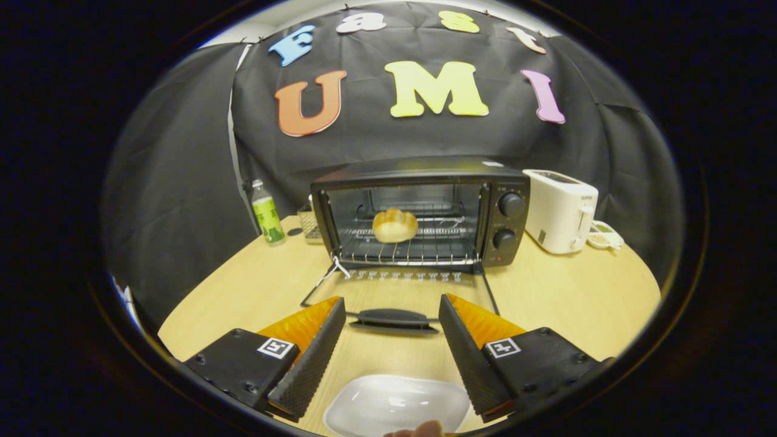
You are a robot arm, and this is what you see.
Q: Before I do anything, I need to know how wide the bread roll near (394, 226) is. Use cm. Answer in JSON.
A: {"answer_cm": 7.2}
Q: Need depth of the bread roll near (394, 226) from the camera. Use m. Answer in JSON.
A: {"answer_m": 0.305}
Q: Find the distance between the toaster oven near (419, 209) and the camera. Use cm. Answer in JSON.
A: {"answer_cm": 50.9}
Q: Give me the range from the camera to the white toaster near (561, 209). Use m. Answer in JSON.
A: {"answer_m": 0.276}
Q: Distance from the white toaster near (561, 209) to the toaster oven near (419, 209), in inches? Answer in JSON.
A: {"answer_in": 13.6}
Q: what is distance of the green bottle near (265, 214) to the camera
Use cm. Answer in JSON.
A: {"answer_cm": 42.9}
